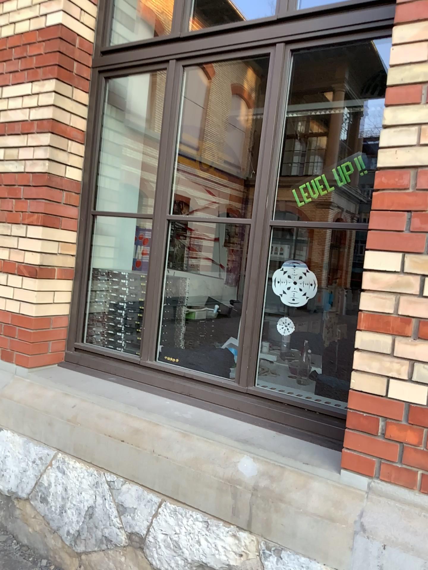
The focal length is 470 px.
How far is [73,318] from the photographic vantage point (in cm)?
273

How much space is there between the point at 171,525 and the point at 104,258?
5.59 feet

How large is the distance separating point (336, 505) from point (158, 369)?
3.65ft

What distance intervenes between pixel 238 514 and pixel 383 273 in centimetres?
103

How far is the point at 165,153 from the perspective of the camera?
7.80 ft

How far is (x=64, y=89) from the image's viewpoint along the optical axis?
259cm

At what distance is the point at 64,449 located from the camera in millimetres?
2250

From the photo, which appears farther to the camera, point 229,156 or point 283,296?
point 229,156

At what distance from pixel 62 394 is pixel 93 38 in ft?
6.21

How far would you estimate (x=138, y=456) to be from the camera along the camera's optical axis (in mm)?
2025

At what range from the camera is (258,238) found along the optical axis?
2152mm

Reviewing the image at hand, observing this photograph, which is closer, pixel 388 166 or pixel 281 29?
pixel 388 166

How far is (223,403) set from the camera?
7.12 feet

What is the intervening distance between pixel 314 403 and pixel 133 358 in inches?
39.4

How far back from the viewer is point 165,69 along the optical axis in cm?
242

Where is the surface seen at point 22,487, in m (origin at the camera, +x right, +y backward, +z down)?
(-0.97, -2.40, 1.06)

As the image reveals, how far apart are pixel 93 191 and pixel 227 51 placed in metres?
1.06

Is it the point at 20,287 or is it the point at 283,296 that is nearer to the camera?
the point at 283,296

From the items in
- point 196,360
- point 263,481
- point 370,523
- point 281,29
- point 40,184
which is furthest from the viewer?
point 40,184

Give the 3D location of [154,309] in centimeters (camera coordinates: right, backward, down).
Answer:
(-30, -243, 16)

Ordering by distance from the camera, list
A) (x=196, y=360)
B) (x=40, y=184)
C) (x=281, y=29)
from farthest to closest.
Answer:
(x=40, y=184) > (x=196, y=360) > (x=281, y=29)

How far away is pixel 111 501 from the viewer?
6.86 ft

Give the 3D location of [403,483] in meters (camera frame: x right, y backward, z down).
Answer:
(0.63, -1.56, 0.67)
